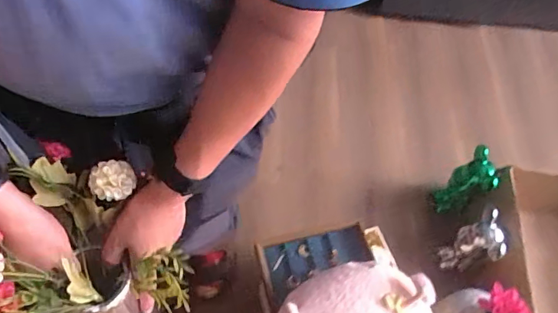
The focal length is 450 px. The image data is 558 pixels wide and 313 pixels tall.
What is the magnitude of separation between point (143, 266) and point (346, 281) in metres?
0.425

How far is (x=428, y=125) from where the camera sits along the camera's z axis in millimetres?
1573

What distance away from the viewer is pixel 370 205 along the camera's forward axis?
4.627 feet

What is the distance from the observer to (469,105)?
5.055 feet

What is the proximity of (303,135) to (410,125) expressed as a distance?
1.245 ft

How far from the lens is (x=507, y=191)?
46.08 inches

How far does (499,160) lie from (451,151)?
150mm

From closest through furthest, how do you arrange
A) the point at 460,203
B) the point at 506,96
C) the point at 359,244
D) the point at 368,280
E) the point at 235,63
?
the point at 235,63 < the point at 368,280 < the point at 359,244 < the point at 460,203 < the point at 506,96

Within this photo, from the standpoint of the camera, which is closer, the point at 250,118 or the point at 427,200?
the point at 250,118

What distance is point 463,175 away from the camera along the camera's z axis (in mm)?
1258

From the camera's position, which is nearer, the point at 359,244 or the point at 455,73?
the point at 359,244

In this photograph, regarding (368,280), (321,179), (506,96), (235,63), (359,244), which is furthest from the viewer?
(506,96)

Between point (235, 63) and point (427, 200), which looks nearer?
point (235, 63)

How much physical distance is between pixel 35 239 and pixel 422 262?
113.8 cm

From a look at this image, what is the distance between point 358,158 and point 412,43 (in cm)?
51.1

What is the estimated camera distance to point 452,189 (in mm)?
1349

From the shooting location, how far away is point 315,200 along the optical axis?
145.2 cm

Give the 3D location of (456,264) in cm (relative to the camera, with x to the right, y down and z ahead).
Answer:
(49.5, 30.0, 123.9)

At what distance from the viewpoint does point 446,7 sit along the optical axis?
1610 millimetres

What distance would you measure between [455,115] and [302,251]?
0.864 meters

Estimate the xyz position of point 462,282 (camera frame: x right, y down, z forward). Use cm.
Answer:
(49.4, 34.0, 119.9)

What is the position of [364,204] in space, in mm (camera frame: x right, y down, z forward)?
(268, 150, 1406)

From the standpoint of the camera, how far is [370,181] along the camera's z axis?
1.469 metres
